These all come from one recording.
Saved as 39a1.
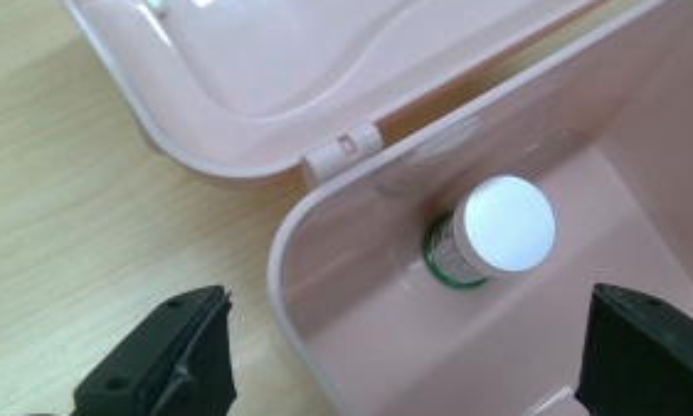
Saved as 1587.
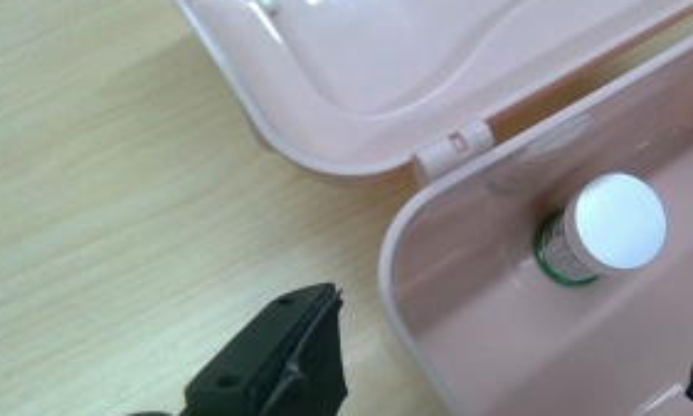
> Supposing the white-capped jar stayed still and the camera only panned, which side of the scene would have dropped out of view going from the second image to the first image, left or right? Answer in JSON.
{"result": "left"}
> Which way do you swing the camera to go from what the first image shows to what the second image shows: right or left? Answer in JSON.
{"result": "left"}
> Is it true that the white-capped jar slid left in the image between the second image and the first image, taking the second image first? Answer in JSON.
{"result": "yes"}
